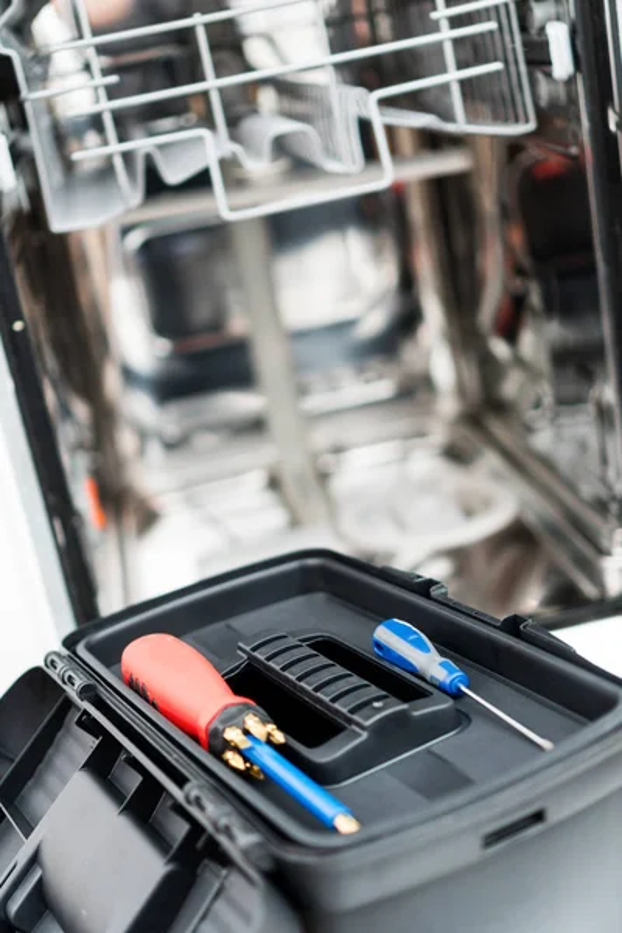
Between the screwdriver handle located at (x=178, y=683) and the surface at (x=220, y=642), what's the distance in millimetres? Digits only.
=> 125
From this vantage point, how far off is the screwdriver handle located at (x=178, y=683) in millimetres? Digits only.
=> 953
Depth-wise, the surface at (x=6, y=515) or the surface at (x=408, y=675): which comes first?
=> surface at (x=408, y=675)
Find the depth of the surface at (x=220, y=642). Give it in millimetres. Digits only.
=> 1076
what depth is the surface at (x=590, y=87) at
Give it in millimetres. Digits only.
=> 1175
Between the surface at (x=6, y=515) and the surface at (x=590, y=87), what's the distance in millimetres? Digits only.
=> 513
